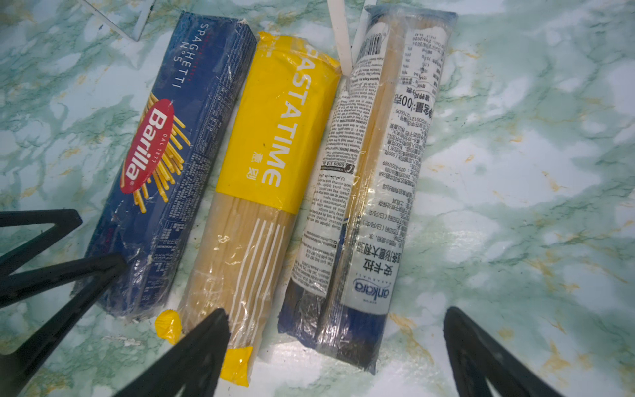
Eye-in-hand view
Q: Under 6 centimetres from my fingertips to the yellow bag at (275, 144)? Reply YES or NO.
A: NO.
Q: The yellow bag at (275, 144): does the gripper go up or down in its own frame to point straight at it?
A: Up.
